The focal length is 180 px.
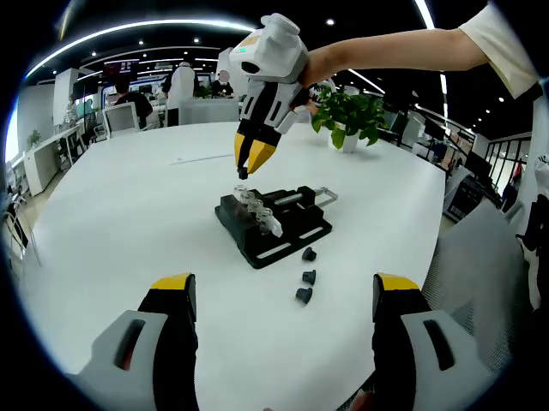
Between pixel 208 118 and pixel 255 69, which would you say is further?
pixel 208 118

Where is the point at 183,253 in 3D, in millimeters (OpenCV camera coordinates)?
(-129, 71, 208)

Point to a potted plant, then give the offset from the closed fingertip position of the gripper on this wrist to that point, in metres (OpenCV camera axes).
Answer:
[347, 116], offset (0.292, -0.423, 0.585)

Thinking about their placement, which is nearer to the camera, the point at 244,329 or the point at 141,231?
the point at 244,329

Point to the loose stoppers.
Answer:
[309,276]

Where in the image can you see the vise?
(283,232)

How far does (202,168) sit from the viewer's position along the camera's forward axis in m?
0.445

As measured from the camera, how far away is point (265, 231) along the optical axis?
0.227m

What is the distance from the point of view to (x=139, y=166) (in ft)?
1.335

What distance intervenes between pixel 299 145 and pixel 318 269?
26.35 inches

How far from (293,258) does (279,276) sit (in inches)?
1.51

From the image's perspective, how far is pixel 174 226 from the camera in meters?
0.247

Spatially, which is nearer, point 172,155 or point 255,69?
point 255,69

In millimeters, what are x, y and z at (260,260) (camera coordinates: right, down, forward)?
(-25, 76, 217)

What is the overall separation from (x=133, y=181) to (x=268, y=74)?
39.6 cm

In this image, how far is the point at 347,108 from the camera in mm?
691

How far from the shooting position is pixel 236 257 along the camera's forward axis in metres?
0.222

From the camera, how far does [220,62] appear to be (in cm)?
361.6

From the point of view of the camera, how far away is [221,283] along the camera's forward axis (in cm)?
18.3

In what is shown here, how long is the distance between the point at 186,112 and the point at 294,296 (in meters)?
1.435
